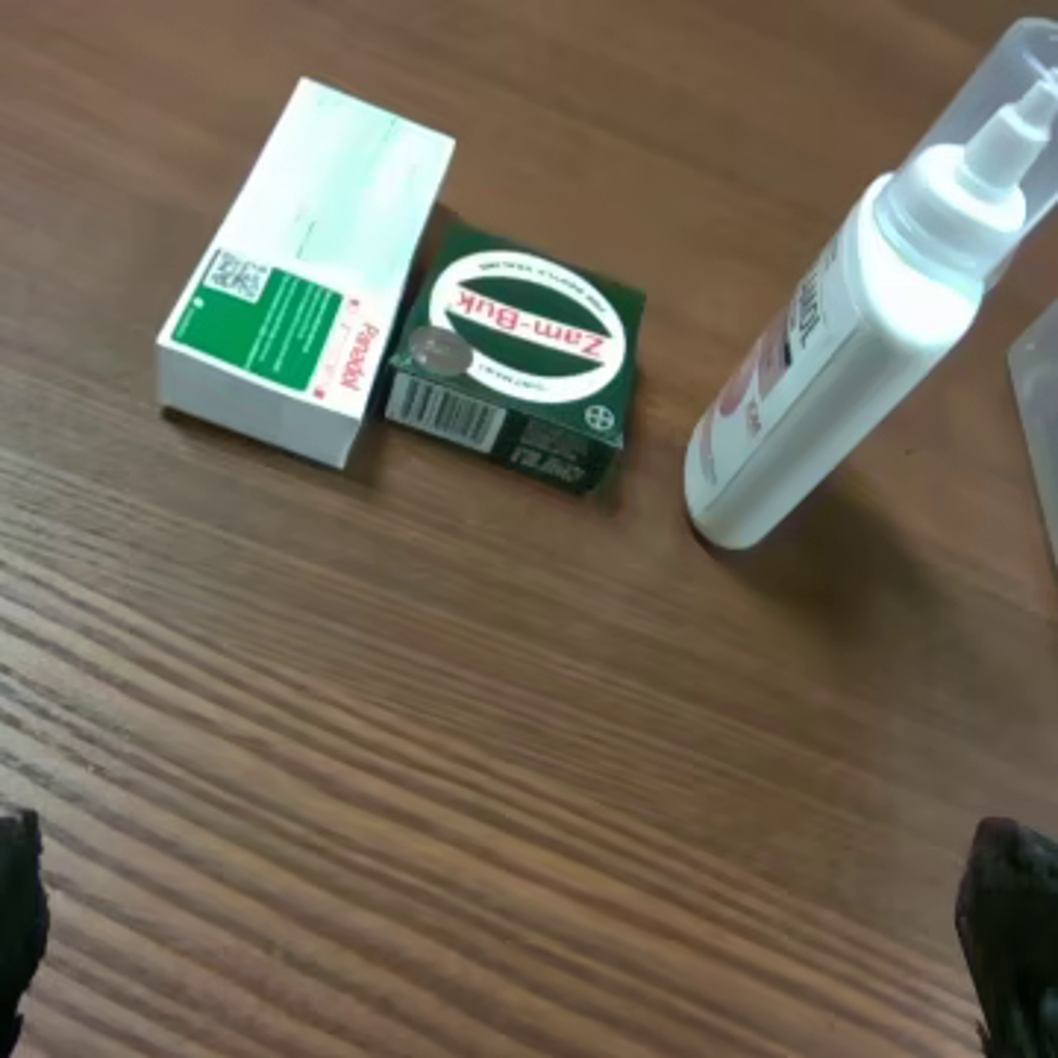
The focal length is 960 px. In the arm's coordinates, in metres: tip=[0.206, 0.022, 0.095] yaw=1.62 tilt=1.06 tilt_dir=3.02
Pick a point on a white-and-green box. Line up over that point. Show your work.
White-and-green box: at (274, 336)
Spot straight below the gripper: (330, 1003)
Gap right in the image ≈ -0.034 m
Gap up in the image ≈ 0.143 m
Image right, in the arm's axes = (cos(yaw), sin(yaw)) = (cos(1.62), sin(1.62)) = (-0.049, 0.999)
Image up, in the arm's axes = (-sin(yaw), cos(yaw)) = (-0.999, -0.049)
Move = gap right × image right + gap up × image up = -0.034 × (-0.049, 0.999) + 0.143 × (-0.999, -0.049) = (-0.141, -0.041) m
New position = tip + move = (0.206, 0.022) + (-0.141, -0.041) = (0.065, -0.019) m
Length of the move = √((-0.141)² + (-0.041)²) = 0.147 m
Lined up to begin with (within 0.02 m)? 0.147 ≥ 0.02, so no
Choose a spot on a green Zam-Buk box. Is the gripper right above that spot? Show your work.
Green Zam-Buk box: at (515, 354)
Spot straight below the gripper: (330, 1003)
Gap right in the image ≈ 0.029 m
Gap up in the image ≈ 0.156 m
Image right, in the arm's axes = (cos(yaw), sin(yaw)) = (cos(1.62), sin(1.62)) = (-0.049, 0.999)
Image up, in the arm's axes = (-sin(yaw), cos(yaw)) = (-0.999, -0.049)
Move = gap right × image right + gap up × image up = 0.029 × (-0.049, 0.999) + 0.156 × (-0.999, -0.049) = (-0.157, 0.021) m
New position = tip + move = (0.206, 0.022) + (-0.157, 0.021) = (0.049, 0.043) m
Length of the move = √((-0.157)² + 0.021²) = 0.158 m
Lined up (within 0.02 m)? 0.158 ≥ 0.02, so no
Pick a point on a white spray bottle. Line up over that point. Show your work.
White spray bottle: at (889, 298)
Spot straight below the gripper: (330, 1003)
Gap right in the image ≈ 0.088 m
Gap up in the image ≈ 0.127 m
Image right, in the arm's axes = (cos(yaw), sin(yaw)) = (cos(1.62), sin(1.62)) = (-0.049, 0.999)
Image up, in the arm's axes = (-sin(yaw), cos(yaw)) = (-0.999, -0.049)
Move = gap right × image right + gap up × image up = 0.088 × (-0.049, 0.999) + 0.127 × (-0.999, -0.049) = (-0.131, 0.082) m
New position = tip + move = (0.206, 0.022) + (-0.131, 0.082) = (0.075, 0.104) m
Length of the move = √((-0.131)² + 0.082²) = 0.155 m
Lined up to begin with (within 0.02 m)? 0.155 ≥ 0.02, so no
